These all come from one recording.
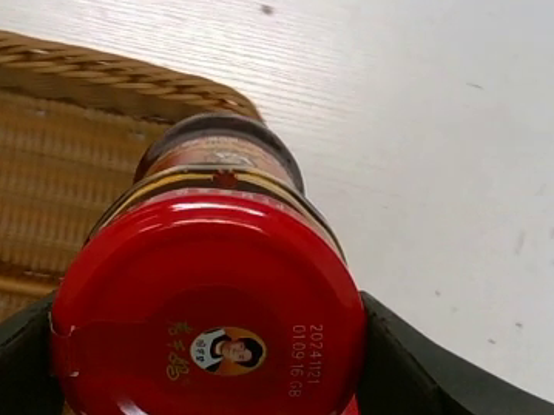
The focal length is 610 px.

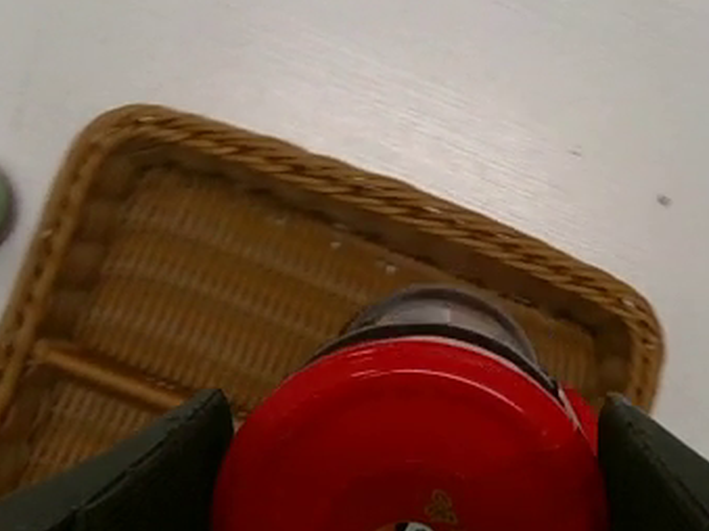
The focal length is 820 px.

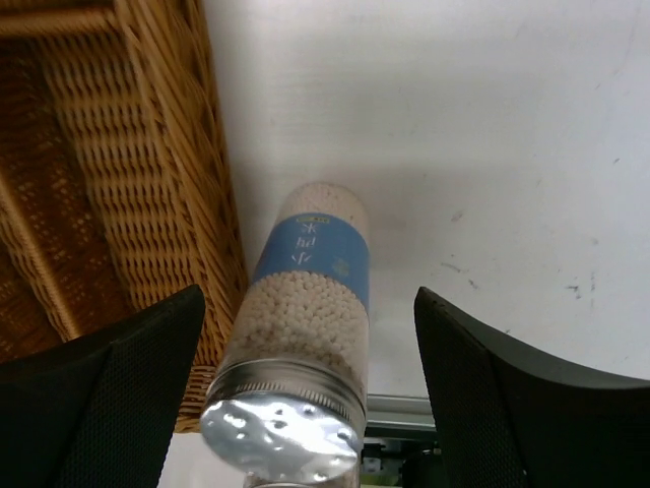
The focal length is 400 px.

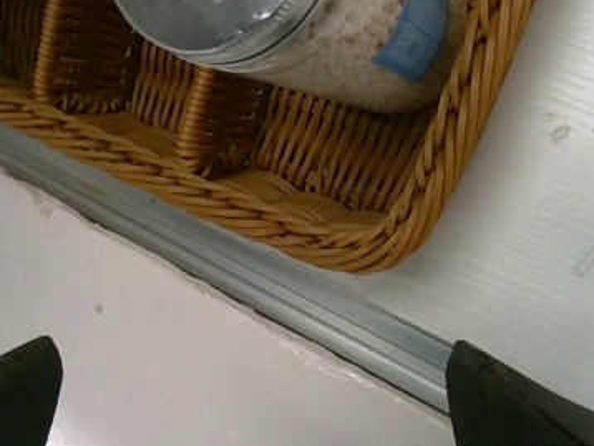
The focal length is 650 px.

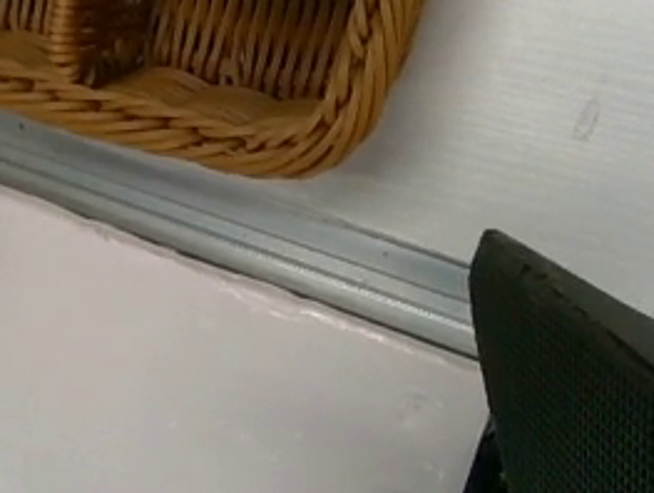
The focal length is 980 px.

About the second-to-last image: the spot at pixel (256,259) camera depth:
32.5 centimetres
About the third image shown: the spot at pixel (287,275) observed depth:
16.9 centimetres
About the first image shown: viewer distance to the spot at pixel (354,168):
40.0 centimetres
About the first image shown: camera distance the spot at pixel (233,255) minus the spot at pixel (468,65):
-29.3 centimetres
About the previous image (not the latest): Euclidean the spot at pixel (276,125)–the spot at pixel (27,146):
17.1 centimetres
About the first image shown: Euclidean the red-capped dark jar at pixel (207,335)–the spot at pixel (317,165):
28.5 centimetres
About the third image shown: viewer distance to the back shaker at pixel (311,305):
15.4 centimetres
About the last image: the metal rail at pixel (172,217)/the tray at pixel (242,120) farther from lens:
the metal rail
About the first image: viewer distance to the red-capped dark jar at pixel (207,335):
11.9 centimetres
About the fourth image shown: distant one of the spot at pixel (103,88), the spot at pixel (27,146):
the spot at pixel (27,146)
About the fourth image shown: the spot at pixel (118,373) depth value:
36.4 centimetres
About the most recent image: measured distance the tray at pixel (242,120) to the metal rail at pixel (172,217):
8.5 centimetres
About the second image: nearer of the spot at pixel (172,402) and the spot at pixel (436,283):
the spot at pixel (172,402)
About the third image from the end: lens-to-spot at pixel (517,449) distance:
6.9 centimetres
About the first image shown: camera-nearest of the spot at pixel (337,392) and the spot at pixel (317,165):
the spot at pixel (337,392)
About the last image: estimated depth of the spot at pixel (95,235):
37.8 centimetres
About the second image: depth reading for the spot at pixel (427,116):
44.7 centimetres
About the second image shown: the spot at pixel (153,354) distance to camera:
43.4 centimetres
